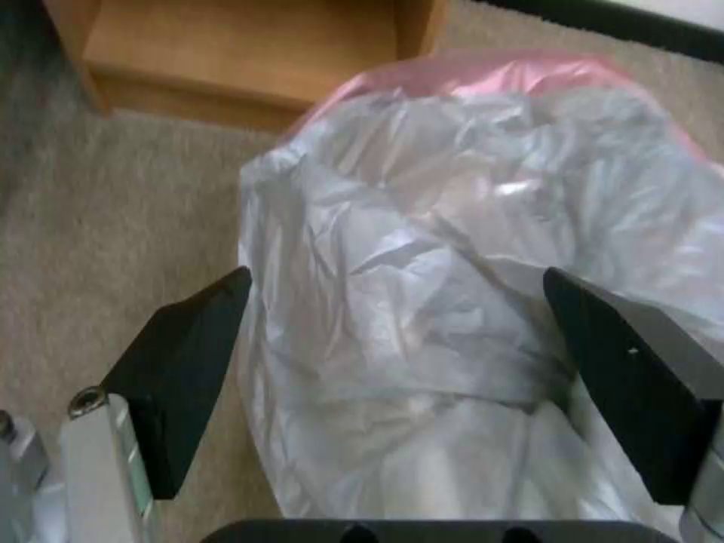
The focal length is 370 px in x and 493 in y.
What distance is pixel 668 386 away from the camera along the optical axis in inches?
3.07

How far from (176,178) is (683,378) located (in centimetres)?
49.2

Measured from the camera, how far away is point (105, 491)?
6.1cm

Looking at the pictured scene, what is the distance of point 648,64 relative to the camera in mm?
734

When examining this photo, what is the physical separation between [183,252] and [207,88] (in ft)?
0.49

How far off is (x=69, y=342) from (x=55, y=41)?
308 millimetres

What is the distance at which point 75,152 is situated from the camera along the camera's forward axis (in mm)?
438

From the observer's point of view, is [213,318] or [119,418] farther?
[213,318]

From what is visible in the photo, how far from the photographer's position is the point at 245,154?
18.94 inches

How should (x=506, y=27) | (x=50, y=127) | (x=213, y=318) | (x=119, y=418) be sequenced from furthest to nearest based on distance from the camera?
(x=506, y=27), (x=50, y=127), (x=213, y=318), (x=119, y=418)

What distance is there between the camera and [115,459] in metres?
0.07

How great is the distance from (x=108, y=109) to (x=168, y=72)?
0.10 metres

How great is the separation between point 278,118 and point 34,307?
309 millimetres

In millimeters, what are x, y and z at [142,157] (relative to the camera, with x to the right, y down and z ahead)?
(-273, -105, 454)

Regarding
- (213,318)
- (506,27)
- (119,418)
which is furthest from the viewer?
(506,27)

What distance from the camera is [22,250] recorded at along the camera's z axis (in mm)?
395

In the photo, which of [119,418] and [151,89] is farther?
[151,89]

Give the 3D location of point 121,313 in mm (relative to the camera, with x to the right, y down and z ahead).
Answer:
(-263, 35, 398)

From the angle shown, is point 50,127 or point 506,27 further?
point 506,27

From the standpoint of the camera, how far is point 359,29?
50.4cm

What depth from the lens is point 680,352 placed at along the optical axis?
0.08m

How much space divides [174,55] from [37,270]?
0.765ft

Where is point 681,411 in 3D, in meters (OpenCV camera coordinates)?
(0.065, 0.022, 0.075)
